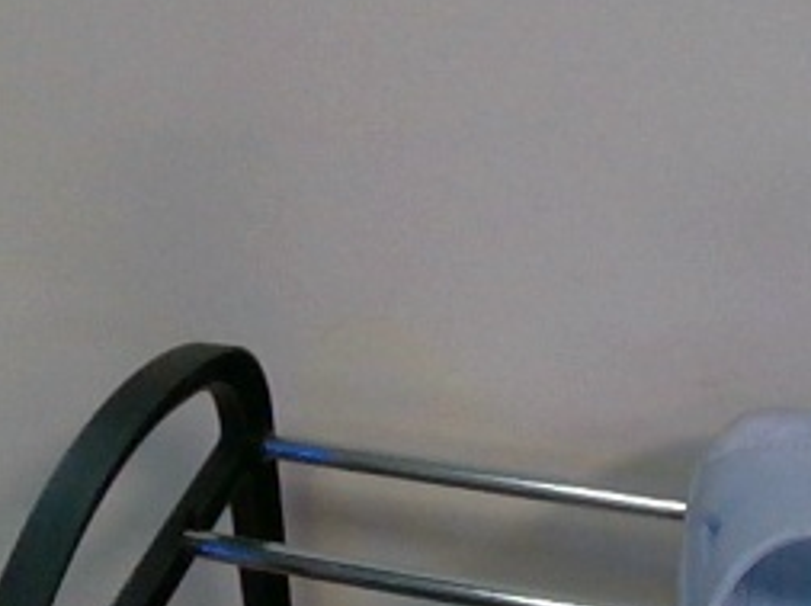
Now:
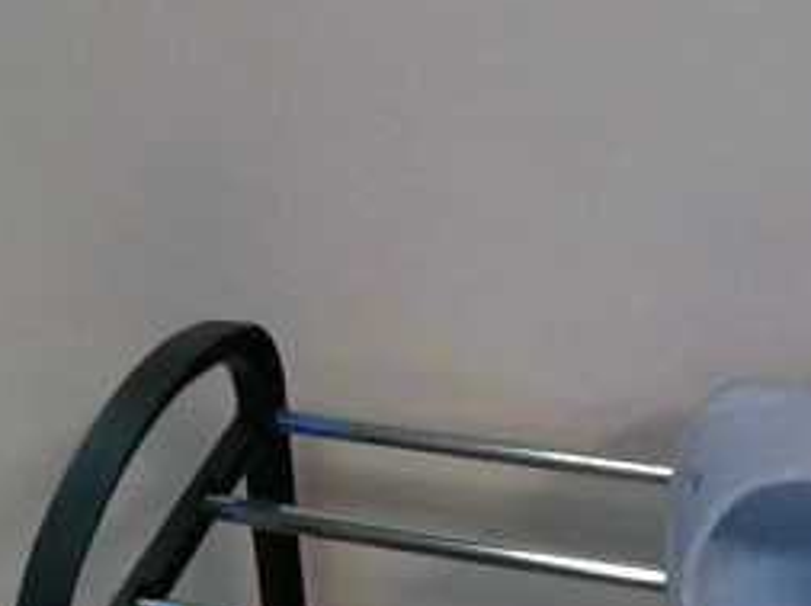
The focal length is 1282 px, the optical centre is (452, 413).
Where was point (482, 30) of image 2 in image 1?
[484, 33]
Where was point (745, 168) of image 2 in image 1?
[767, 183]
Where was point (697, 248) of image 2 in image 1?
[713, 268]
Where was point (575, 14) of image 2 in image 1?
[585, 16]
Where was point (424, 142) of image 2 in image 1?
[421, 152]
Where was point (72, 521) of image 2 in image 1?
[32, 575]
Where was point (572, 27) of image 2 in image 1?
[581, 30]
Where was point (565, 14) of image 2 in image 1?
[575, 16]
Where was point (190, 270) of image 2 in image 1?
[172, 285]
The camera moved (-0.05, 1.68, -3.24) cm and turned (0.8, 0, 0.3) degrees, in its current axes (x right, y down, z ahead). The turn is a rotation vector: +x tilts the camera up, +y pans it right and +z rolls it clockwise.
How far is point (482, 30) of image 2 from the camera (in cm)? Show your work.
Same point in image 1: (484, 33)
Lens distortion: small
Corrected for the turn = (484, 33) rotated by (-0.8, 0, -0.3) degrees = (482, 52)
Disparity in y = 52 − 30 = 22 px
Pixels from centre = 52 − 413 = -361 px
Depth = (focal length × move down − pixels from centre × move ahead) / disparity = (1282 × 1.68 − (-361) × (-3.24)) / 22 = (2153.76 − 1169.64) / 22 = 984.12 / 22 = 44.7 cm
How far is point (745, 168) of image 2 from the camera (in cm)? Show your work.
Same point in image 1: (767, 183)
Lens distortion: small
Corrected for the turn = (767, 183) rotated by (-0.8, 0, -0.3) degrees = (765, 200)
Disparity in y = 200 − 168 = 32 px
Pixels from centre = 200 − 413 = -213 px
Depth = (focal length × move down − pixels from centre × move ahead) / disparity = (1282 × 1.68 − (-213) × (-3.24)) / 32 = (2153.76 − 690.12) / 32 = 1463.64 / 32 = 45.7 cm
